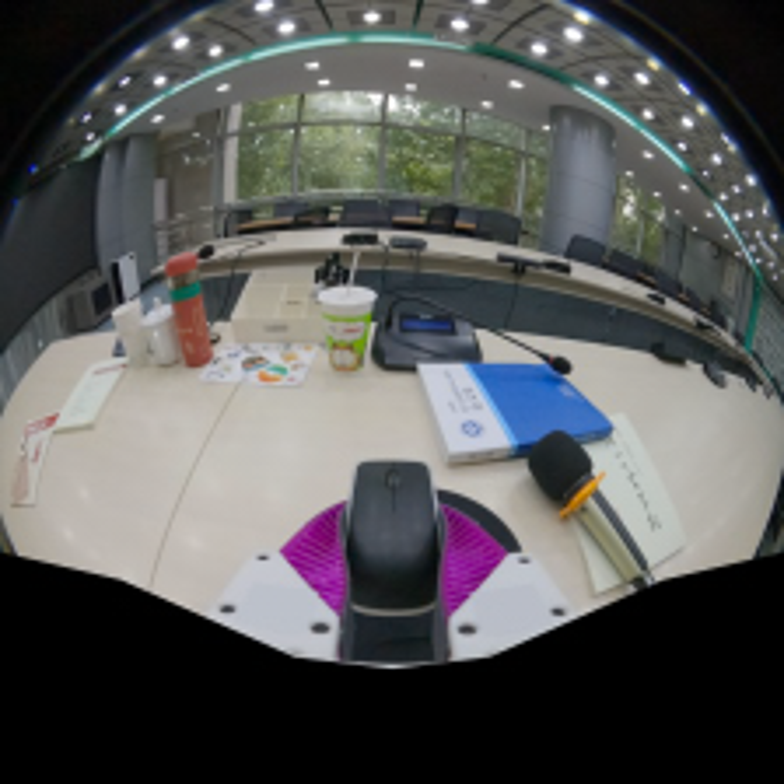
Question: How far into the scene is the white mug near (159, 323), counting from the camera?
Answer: Roughly 44.7 cm

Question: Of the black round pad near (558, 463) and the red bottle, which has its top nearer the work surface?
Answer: The black round pad

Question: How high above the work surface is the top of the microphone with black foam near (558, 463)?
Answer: Roughly 7.0 cm

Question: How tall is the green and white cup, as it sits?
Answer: Roughly 13.4 cm

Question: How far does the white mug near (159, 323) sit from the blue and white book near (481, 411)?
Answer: Roughly 59.4 cm

